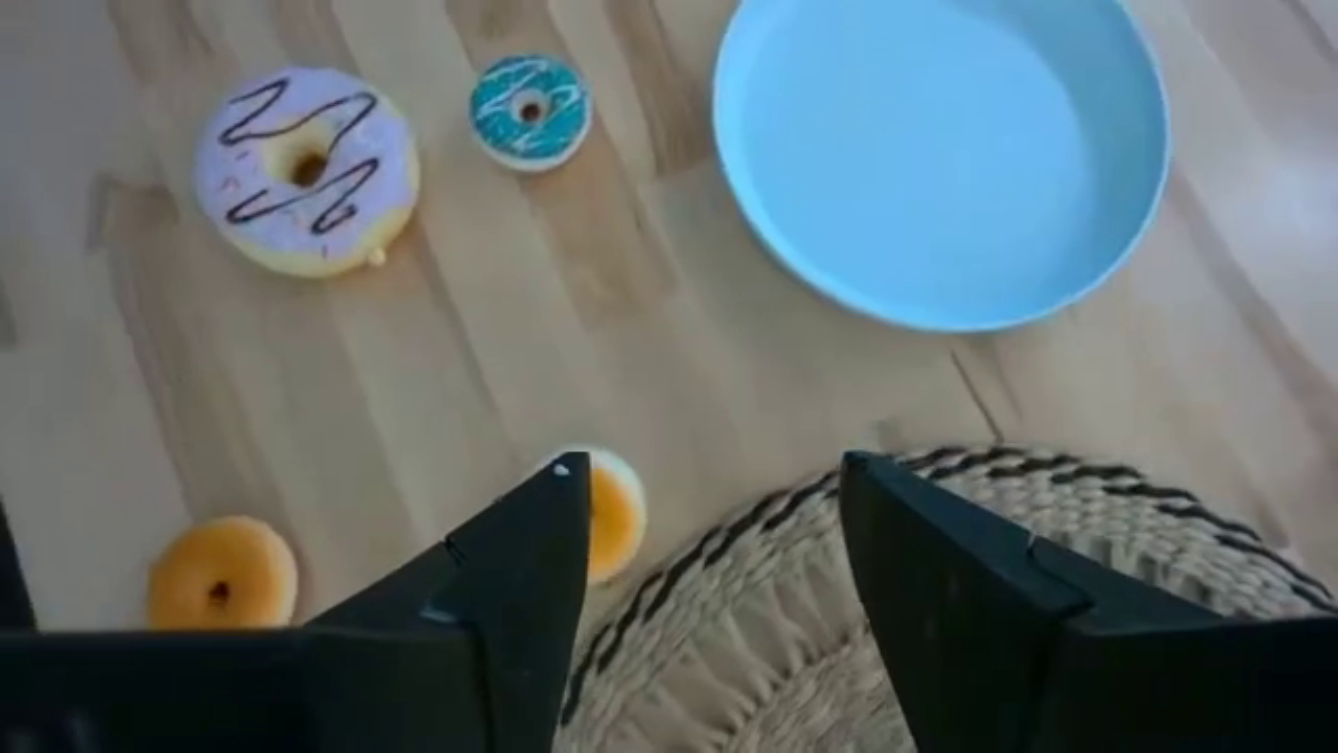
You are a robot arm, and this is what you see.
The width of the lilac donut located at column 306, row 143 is 8.1 centimeters.
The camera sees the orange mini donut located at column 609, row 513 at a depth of 24.1 centimeters.
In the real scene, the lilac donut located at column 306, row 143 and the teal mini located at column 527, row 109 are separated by 8.5 centimeters, point to point.
